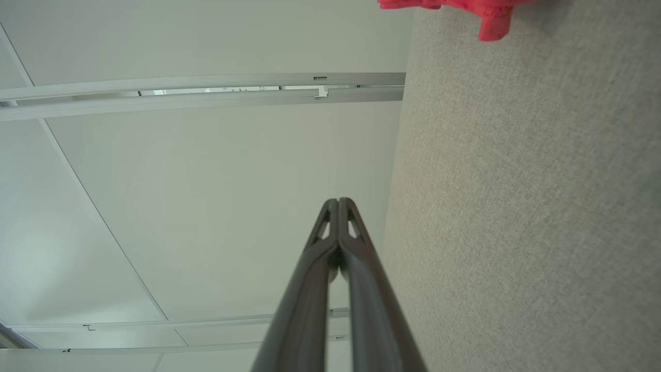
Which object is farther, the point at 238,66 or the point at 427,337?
the point at 238,66

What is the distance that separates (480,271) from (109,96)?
82.6 cm

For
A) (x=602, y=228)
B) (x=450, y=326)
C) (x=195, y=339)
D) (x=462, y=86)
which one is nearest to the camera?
(x=602, y=228)

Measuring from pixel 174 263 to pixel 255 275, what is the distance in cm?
29.0

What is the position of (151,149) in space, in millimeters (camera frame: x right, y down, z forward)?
(-484, -94, 684)

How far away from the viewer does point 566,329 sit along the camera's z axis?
0.131 meters

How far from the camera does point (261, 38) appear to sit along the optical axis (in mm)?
599

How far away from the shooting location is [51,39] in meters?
0.543

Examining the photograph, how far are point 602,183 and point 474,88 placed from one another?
11.5cm

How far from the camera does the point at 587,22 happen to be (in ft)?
0.364

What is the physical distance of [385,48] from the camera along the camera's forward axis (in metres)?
0.647

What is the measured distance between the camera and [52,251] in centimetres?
83.3

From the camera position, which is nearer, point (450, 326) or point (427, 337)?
point (450, 326)

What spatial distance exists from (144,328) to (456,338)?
1.349 m

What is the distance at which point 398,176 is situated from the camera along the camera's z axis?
0.410m

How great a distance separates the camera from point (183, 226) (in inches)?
32.46

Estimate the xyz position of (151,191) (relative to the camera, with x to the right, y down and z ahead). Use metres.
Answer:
(-0.531, 0.023, 0.749)

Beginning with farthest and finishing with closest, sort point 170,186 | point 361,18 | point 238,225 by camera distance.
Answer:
point 238,225 → point 170,186 → point 361,18

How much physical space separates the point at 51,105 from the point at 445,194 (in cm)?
90.3

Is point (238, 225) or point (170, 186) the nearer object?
point (170, 186)

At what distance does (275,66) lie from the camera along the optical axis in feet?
2.111

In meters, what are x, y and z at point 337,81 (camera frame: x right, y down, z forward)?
(0.023, -0.273, 0.675)

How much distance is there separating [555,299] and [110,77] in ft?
2.842
